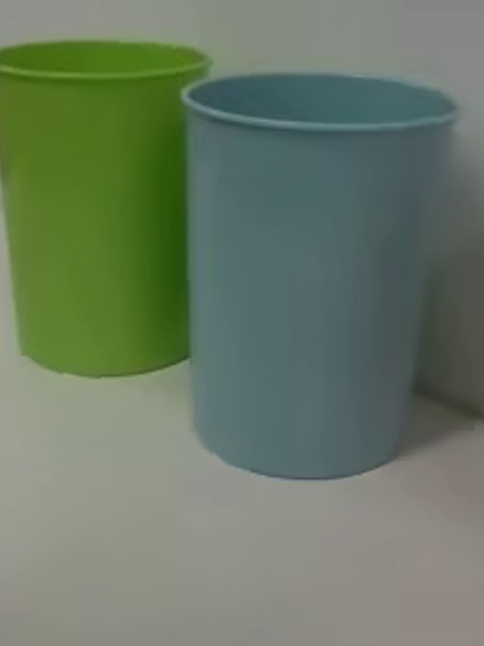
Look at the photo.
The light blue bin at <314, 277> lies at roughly 52.6 centimetres from the camera.
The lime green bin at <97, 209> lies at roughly 64.8 centimetres from the camera.
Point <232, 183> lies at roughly 52.2 centimetres from the camera.
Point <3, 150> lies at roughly 66.8 centimetres from the camera.
